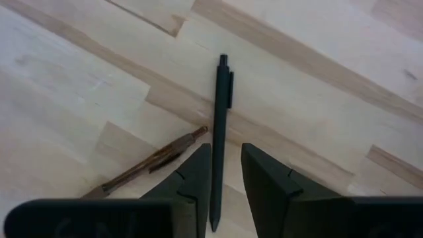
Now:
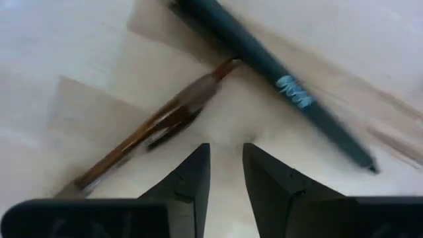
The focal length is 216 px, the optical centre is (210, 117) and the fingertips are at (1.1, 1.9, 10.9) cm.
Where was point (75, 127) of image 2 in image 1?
[108, 152]
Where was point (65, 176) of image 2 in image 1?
[96, 182]
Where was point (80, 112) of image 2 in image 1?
[114, 144]
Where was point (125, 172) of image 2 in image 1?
[134, 184]
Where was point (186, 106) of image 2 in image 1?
[176, 149]
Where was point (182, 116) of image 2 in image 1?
[172, 153]
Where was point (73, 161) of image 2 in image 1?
[102, 173]
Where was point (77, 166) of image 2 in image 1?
[104, 177]
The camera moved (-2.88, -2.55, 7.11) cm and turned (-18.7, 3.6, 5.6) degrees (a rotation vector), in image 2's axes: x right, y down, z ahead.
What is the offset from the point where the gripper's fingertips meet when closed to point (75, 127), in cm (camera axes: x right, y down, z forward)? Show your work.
Same point in image 1: (108, 152)
Lens distortion: small
With the camera's turn undone = (108, 152) rotated by (18.7, -3.6, -5.6) degrees = (92, 92)
Disparity in y = 92 - 127 = -35 px
Pixels from centre = 92 - 117 = -25 px
Depth = (focal length · move down - pixels from centre · move ahead) / disparity = (216 · (-2.55) - (-25) · 7.11) / (-35) = (-550.8 - (-177.75)) / (-35) = -373.05 / (-35) = 10.7 cm
Right of the camera = (x - centre x) · depth / focal length = (75 - 210) · 10.7 / 216 = -6.7 cm
Down from the camera = (y - centre y) · depth / focal length = (127 - 117) · 10.7 / 216 = 0.5 cm
From the fingertips = (right, down, depth) - fingertips = (-6.7, 0.5, 10.7) - (1.1, 1.9, 10.9) = (-7.8, -1.4, -0.2) cm
Between the fingers? no
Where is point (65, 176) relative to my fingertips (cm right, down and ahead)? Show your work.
Same point in image 1: (96, 182)
Lens distortion: small
With the camera's turn undone = (96, 182) rotated by (18.7, -3.6, -5.6) degrees = (88, 122)
Disparity in y = 122 - 176 = -54 px
Pixels from centre = 122 - 117 = 5 px
Depth = (focal length · move down - pixels from centre · move ahead) / disparity = (216 · (-2.55) - 5 · 7.11) / (-54) = (-550.8 - 35.55) / (-54) = -586.35 / (-54) = 10.9 cm
Right of the camera = (x - centre x) · depth / focal length = (65 - 210) · 10.9 / 216 = -7.3 cm
Down from the camera = (y - centre y) · depth / focal length = (176 - 117) · 10.9 / 216 = 3.0 cm
From the fingertips = (right, down, depth) - fingertips = (-7.3, 3.0, 10.9) - (1.1, 1.9, 10.9) = (-8.4, 1.1, 0.0) cm
Between the fingers? no
